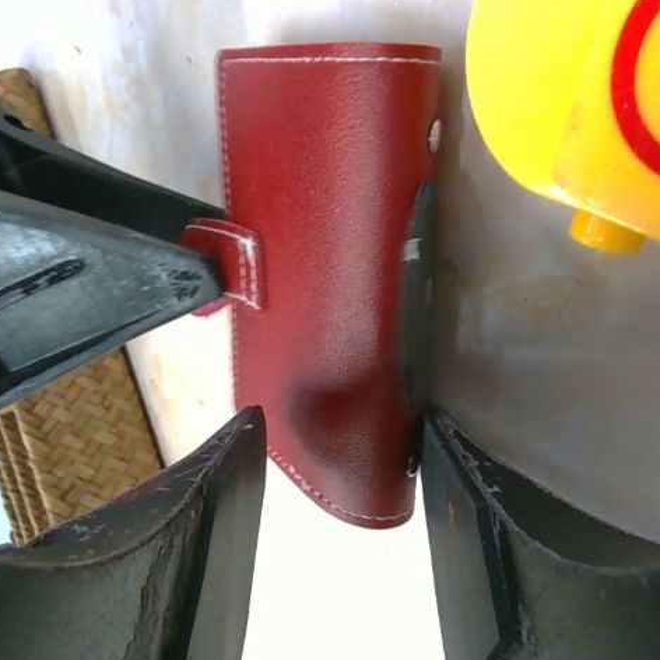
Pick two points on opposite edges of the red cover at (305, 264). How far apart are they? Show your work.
Real size ≈ 10.2 cm
Edges: (292, 479), (320, 43)
Apparent size = √((320 - 292)² + (479 - 43)²) = 437 px
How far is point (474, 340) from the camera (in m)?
0.14
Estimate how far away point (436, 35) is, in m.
0.12
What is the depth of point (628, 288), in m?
0.10
